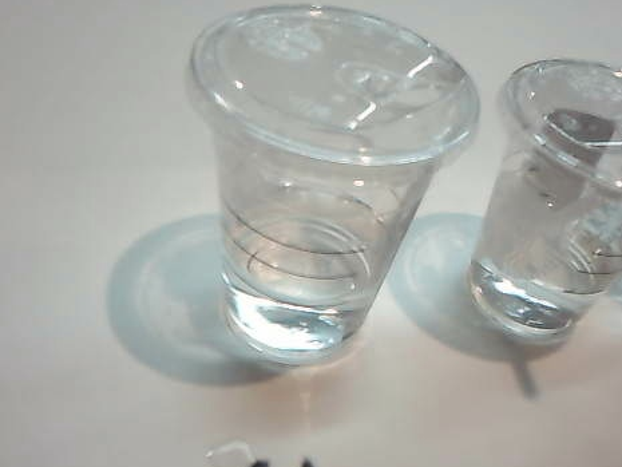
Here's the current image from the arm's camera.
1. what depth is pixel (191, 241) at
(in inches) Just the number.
12.1
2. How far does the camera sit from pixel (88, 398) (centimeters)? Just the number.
24.0
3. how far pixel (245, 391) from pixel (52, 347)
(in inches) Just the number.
3.2
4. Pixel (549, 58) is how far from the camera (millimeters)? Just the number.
524
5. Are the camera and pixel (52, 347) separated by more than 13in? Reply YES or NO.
NO
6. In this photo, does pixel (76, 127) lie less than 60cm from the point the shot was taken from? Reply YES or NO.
YES
